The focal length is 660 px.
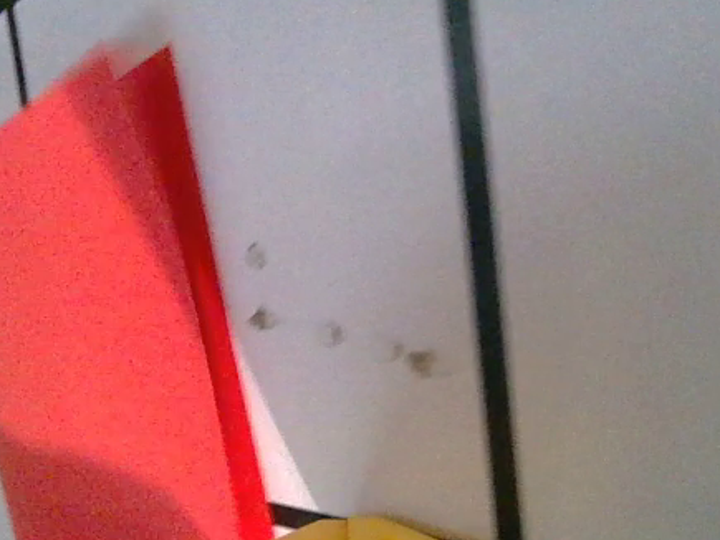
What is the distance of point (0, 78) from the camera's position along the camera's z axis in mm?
139

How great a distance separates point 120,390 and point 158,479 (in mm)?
19

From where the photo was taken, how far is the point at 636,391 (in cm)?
6.8

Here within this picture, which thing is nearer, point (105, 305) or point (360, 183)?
point (360, 183)

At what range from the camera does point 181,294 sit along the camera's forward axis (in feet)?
0.356

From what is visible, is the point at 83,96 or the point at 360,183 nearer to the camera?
the point at 360,183

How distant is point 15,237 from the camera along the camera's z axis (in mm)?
140

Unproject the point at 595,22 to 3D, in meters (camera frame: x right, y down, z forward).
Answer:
(0.023, -0.024, 0.067)

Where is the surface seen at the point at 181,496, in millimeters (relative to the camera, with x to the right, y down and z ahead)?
(-33, 41, 116)

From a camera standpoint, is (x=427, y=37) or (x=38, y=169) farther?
(x=38, y=169)

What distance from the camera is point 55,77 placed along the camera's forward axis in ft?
0.414

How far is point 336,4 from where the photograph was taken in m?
0.085

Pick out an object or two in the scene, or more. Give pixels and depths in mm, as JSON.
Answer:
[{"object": "paper", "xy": [85, 340], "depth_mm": 129}]

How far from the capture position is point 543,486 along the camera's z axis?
75 millimetres

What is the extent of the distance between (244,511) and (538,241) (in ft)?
0.220

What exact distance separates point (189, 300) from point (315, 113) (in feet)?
0.127

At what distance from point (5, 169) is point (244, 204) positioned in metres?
0.072

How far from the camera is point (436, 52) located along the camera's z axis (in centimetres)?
7.8
